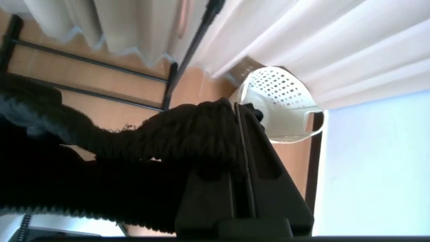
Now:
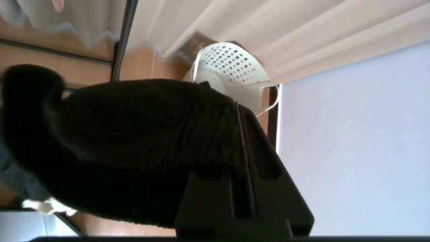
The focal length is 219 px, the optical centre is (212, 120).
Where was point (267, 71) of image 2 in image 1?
[314, 97]
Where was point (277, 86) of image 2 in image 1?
[323, 112]
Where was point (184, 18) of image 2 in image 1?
[237, 44]
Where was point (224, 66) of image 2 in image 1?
[269, 89]
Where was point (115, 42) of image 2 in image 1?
[171, 63]
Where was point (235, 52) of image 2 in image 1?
[282, 76]
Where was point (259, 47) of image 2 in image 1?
[306, 73]
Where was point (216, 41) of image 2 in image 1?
[264, 65]
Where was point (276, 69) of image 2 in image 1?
[323, 95]
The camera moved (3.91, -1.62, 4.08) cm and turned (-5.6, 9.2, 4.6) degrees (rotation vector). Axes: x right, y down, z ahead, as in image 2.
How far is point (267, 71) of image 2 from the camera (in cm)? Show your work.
Match in image 1: (314, 97)
Lens distortion: small
With the camera's turn undone = (314, 97) rotated by (5.6, -9.2, -4.6) degrees = (272, 71)
Parallax in x = 272 - 267 = 5 px, too small to triangulate
Depth by eye ≈ 125.1 cm
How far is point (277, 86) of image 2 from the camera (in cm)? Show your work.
Match in image 1: (323, 112)
Lens distortion: small
With the camera's turn undone = (323, 112) rotated by (5.6, -9.2, -4.6) degrees = (281, 85)
Parallax in x = 281 - 277 = 4 px, too small to triangulate
Depth by eye ≈ 144.2 cm
